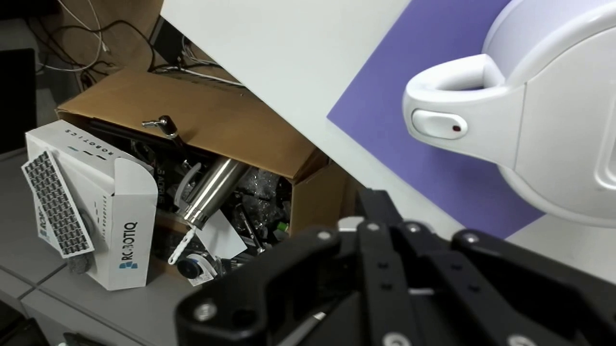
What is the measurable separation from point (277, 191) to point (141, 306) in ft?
1.998

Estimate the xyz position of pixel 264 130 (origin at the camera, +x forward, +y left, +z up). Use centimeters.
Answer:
(96.2, 12.4, 12.0)

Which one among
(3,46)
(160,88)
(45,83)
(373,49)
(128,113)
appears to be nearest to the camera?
(373,49)

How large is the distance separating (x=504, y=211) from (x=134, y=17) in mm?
1525

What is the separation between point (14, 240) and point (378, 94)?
5.083 feet

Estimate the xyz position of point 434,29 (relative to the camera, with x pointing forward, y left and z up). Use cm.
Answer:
(34.7, -12.2, 14.3)

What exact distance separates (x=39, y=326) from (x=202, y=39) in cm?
125.4

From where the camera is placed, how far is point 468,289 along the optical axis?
89 mm

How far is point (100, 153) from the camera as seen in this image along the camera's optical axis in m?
1.015

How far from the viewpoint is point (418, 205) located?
452mm

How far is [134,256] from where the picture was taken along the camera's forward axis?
111.0 cm

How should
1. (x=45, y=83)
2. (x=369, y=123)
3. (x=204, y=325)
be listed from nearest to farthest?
(x=204, y=325)
(x=369, y=123)
(x=45, y=83)

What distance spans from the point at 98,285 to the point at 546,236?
1.305m

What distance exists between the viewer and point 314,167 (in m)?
0.965

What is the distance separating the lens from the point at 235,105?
1.060 m

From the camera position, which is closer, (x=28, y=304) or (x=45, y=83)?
(x=28, y=304)

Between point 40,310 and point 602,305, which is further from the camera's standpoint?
point 40,310

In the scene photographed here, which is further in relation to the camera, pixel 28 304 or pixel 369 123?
pixel 28 304

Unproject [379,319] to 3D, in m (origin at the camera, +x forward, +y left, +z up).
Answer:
(0.075, -0.015, -0.031)

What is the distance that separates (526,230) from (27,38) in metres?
2.143

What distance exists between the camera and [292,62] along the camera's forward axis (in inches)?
16.61

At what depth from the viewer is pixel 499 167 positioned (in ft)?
0.694

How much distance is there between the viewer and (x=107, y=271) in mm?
1115
